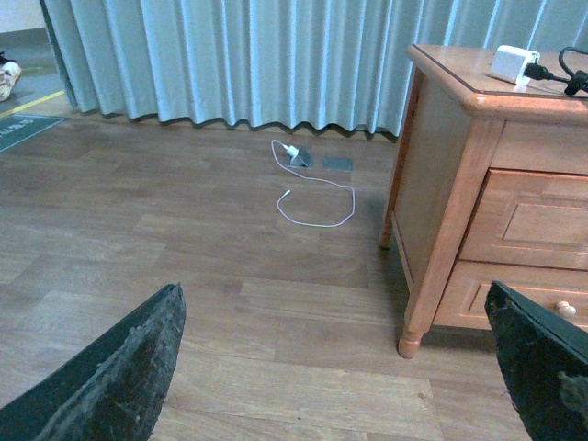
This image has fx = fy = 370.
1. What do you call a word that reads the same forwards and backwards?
A palindrome
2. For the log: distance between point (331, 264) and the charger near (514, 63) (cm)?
61
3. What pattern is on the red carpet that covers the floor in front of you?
It's bare wood-look flooring, not red carpet.
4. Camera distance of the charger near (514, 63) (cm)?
44
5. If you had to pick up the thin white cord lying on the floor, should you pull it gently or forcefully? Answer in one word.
Gently
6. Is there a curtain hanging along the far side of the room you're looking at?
Yes, there is.
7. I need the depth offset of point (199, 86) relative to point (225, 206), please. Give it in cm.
50
